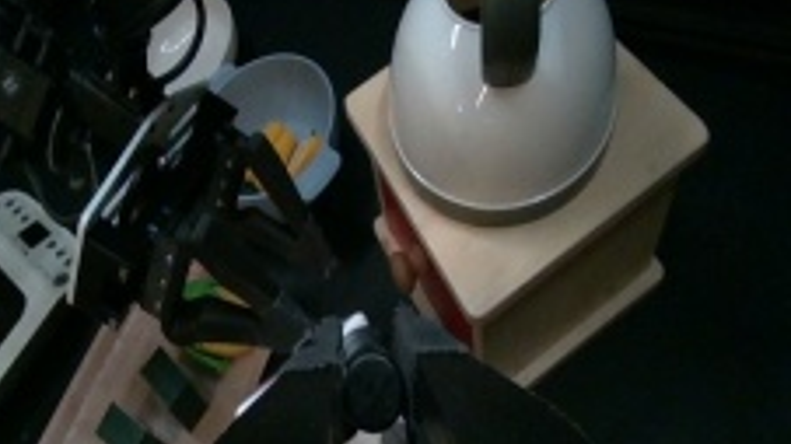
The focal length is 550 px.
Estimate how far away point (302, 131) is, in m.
0.483
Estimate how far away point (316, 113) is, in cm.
46.8
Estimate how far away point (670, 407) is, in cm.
33.6
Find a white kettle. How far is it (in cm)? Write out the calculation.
Position in the image: (502, 103)
Edges: (400, 29), (610, 29)
Apparent size = 610 − 400 = 210 px
Physical size ≈ 10.2 cm
Distance = focal length × physical size / apparent size = 550 × 10.2 / 210 = 26.7 cm
